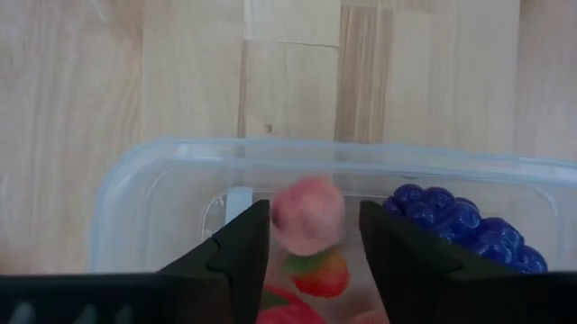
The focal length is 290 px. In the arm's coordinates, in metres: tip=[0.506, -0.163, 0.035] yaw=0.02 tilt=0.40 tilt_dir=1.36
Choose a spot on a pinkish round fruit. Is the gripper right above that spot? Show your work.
Pinkish round fruit: pixel (307, 214)
Spot straight below the gripper: (316, 214)
Error right in the image ≈ -0.003 m
Error up in the image ≈ 0.000 m
Image right, in the arm's axes = (cos(yaw), sin(yaw)) = (cos(0.02), sin(0.02)) = (1.000, 0.020)
Image up, in the arm's axes = (-sin(yaw), cos(yaw)) = (-0.020, 1.000)
Move = error right × image right + error up × image up = -0.003 × (1.000, 0.020) + 0.000 × (-0.020, 1.000) = (-0.003, 0.000) m
New position = tip + move = (0.506, -0.163) + (-0.003, 0.000) = (0.503, -0.163) m
Distance to move = √((-0.003)² + 0.000²) = 0.003 m
Lined up (within 0.02 m)? 0.003 < 0.02, so yes
